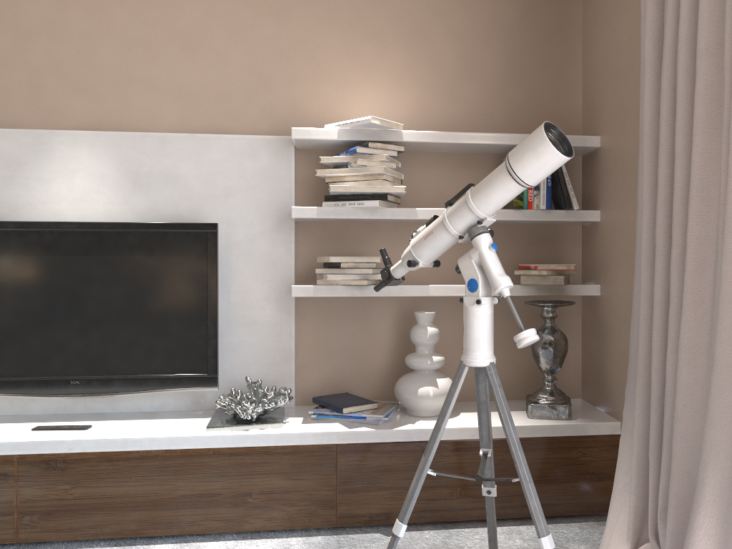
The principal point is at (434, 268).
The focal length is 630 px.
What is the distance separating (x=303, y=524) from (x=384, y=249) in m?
1.13

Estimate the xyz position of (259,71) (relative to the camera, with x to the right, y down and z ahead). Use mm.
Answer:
(-779, -877, 2799)

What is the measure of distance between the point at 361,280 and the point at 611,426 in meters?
1.18

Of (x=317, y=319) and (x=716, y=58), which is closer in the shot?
(x=716, y=58)

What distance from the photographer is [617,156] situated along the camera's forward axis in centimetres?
259

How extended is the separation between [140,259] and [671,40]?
83.8 inches

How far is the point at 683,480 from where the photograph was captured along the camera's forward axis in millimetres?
1603

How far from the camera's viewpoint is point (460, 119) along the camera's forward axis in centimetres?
291

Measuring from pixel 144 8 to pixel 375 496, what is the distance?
2280mm

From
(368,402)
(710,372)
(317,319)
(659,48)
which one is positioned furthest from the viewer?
(317,319)

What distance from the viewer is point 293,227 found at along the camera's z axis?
2779 mm

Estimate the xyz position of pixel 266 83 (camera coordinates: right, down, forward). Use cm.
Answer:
(-75, -82, 280)

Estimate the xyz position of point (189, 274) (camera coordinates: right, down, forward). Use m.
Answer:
(-1.01, 0.02, 2.59)

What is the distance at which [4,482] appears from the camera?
2258mm

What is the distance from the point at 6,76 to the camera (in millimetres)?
2669

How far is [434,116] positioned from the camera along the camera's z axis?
290 centimetres

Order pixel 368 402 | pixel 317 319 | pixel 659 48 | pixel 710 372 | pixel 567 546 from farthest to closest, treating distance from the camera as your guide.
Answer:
pixel 317 319 > pixel 368 402 > pixel 567 546 > pixel 659 48 > pixel 710 372

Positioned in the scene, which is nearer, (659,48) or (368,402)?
(659,48)

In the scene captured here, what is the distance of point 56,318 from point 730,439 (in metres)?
2.46

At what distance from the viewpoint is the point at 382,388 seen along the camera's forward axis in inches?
113

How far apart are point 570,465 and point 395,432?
719 millimetres

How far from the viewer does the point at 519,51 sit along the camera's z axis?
295 cm

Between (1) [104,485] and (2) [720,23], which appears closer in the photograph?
(2) [720,23]
